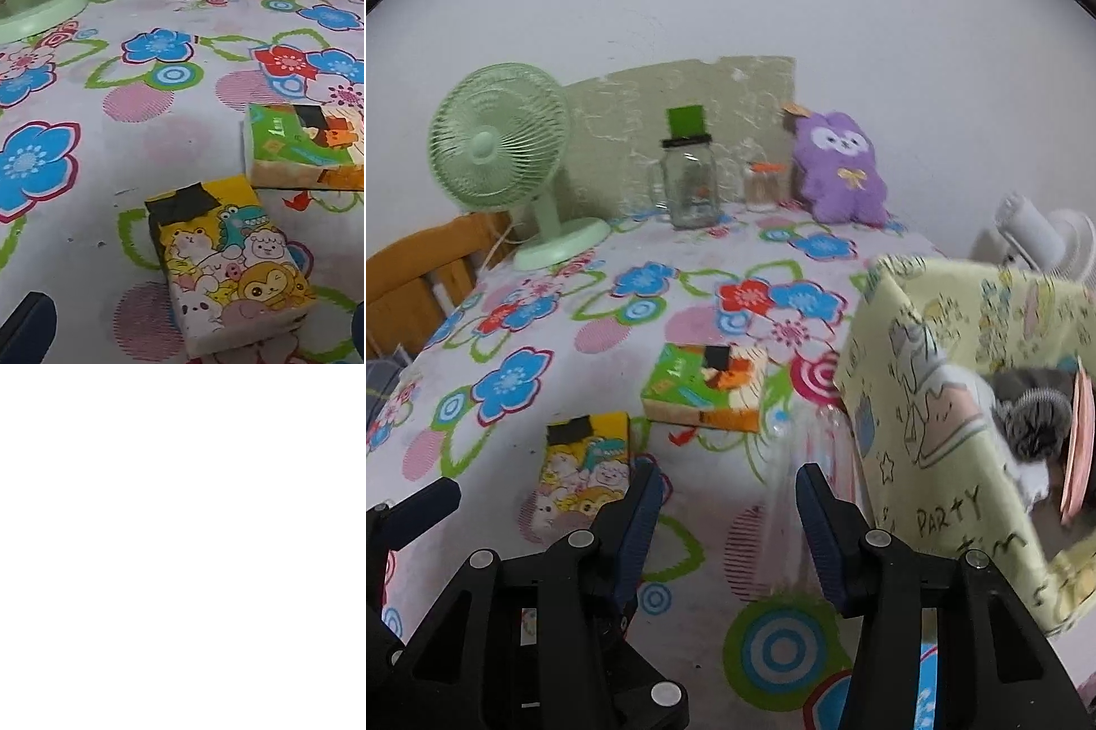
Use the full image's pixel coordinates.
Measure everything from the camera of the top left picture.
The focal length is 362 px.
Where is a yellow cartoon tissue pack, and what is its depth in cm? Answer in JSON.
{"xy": [228, 264], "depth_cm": 14.1}
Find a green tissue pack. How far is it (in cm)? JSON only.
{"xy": [310, 146], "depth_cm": 19.4}
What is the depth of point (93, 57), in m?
0.327
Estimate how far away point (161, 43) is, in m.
0.338
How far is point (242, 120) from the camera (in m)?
0.246
